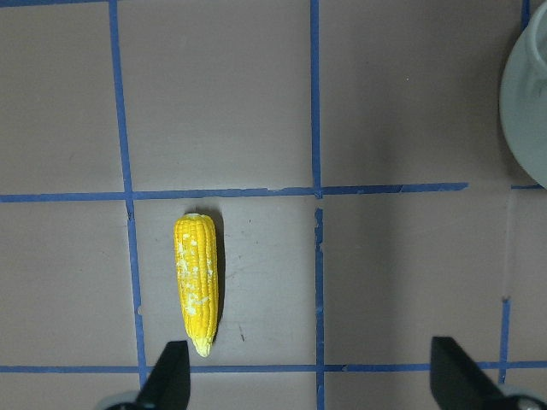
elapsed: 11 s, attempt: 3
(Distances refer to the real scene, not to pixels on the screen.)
### How far is the spot at pixel (149, 25) to the spot at pixel (372, 127)? Reply in plain English.
Looks like 290mm.

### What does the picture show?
A yellow corn cob lies on a grey surface marked with a grid of blue lines, with part of a pale rounded object at the upper right.

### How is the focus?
Surface fairly sharp, gripper fingers blurry

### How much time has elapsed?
11 s

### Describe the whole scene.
A grey surface is divided into cells by blue lines, and a yellow corn cob lies in one of them. A pale greenish-grey rounded object is partly visible at the upper right edge. Two dark gripper fingers show at the bottom of the view.

